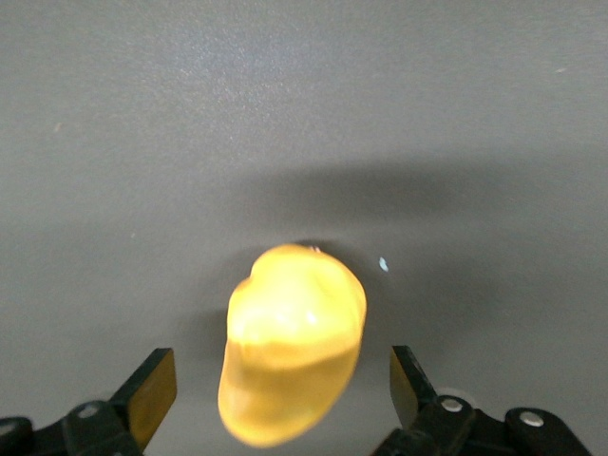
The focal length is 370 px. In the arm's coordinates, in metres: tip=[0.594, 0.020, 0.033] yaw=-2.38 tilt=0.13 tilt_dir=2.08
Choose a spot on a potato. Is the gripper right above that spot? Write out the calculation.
Potato: at (294, 343)
Spot straight below the gripper: (283, 371)
Offset right in the picture ≈ 0.005 m
Offset up in the picture ≈ 0.021 m
Picture right, in the arm's axes = (cos(yaw), sin(yaw)) = (cos(-2.38), sin(-2.38)) = (-0.724, -0.690)
Picture up, in the arm's axes = (-sin(yaw), cos(yaw)) = (0.690, -0.724)
Move = offset right * picture right + offset up * picture up = 0.005 * (-0.724, -0.690) + 0.021 * (0.690, -0.724) = (0.011, -0.019) m
Goal = tip + move = (0.594, 0.020) + (0.011, -0.019) = (0.605, 0.001) m
Distance to move = sqrt(0.011^2 + (-0.019)^2) = 0.022 m
Lined up (within 0.02 m)? 0.022 >= 0.02, so no
